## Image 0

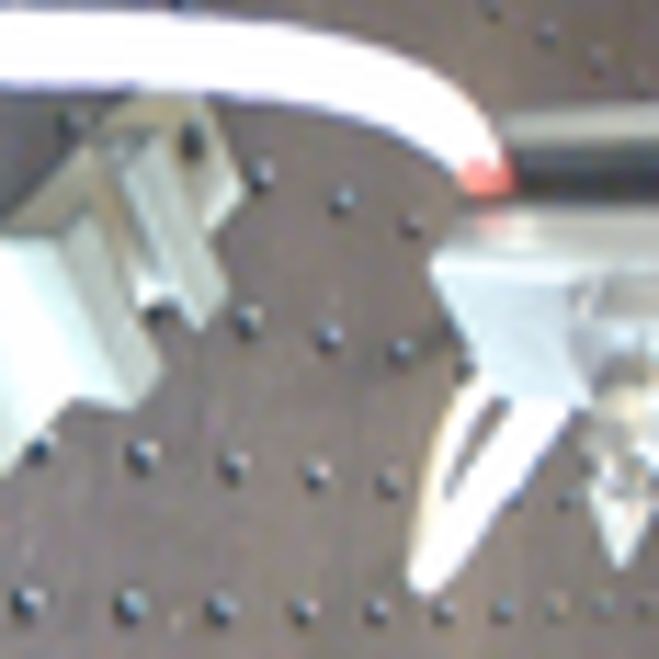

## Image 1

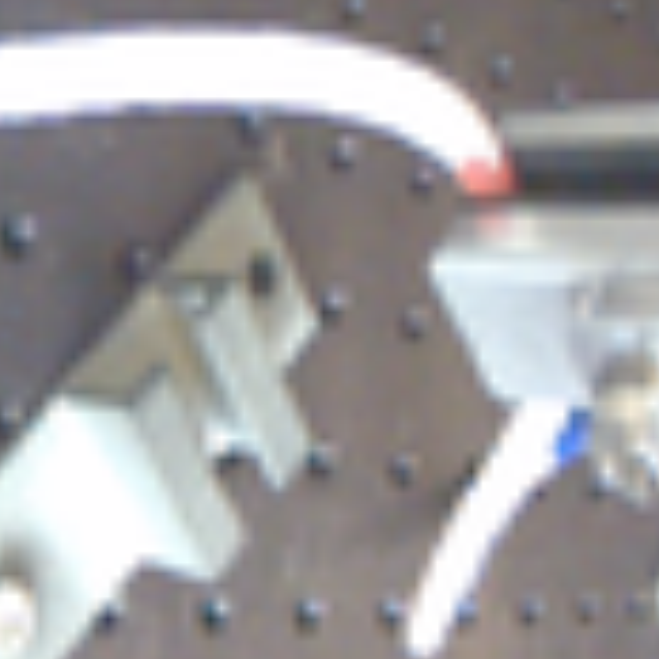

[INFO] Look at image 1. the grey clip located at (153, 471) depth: 0.197 metres.
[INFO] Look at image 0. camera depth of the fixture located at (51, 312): 0.221 metres.
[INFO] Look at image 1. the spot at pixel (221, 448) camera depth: 0.224 metres.
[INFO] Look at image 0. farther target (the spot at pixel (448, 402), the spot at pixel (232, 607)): The spot at pixel (448, 402).
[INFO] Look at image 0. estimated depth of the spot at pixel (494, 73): 0.319 metres.
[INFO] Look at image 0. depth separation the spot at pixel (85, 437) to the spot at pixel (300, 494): 0.038 metres.
